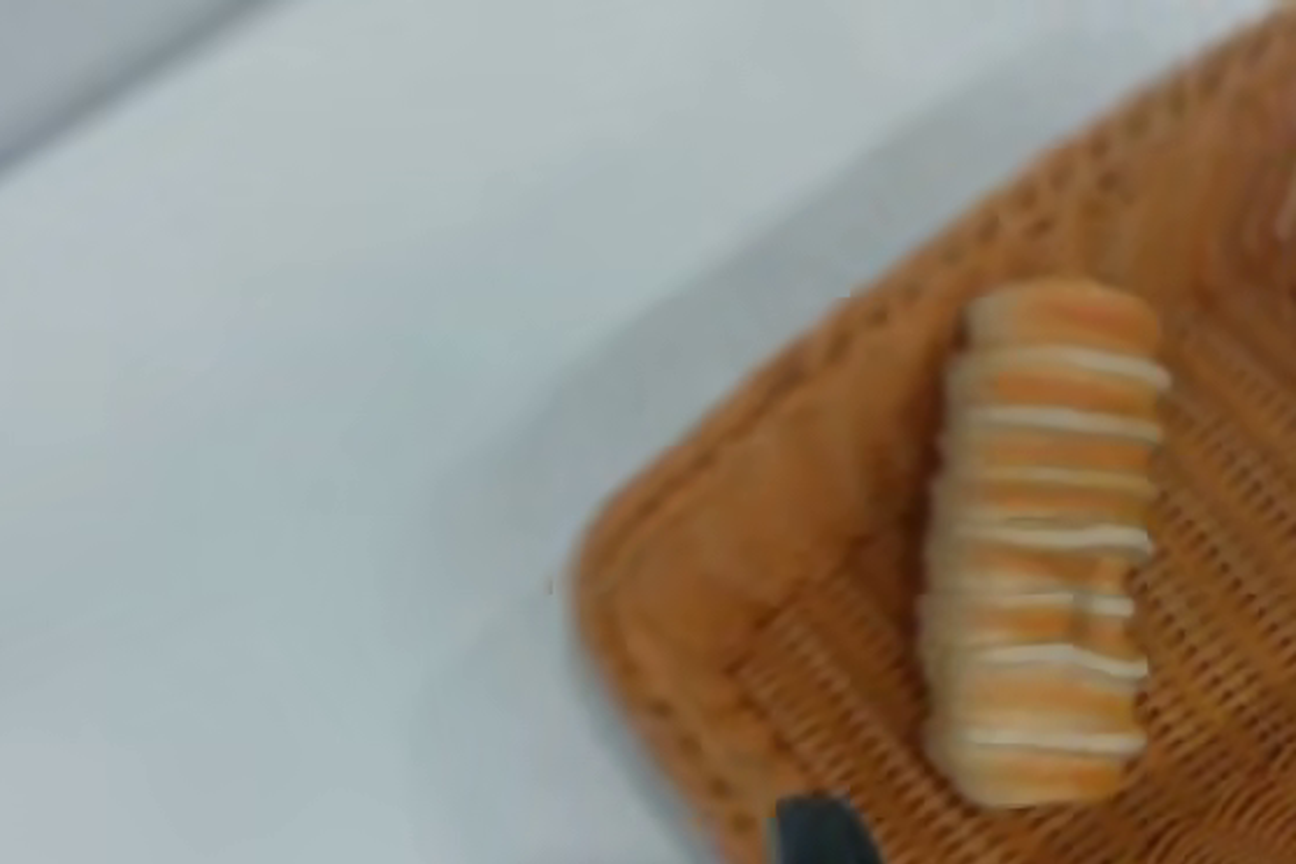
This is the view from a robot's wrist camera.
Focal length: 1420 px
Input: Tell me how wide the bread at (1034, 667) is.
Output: 6 cm
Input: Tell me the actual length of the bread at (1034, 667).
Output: 15 cm
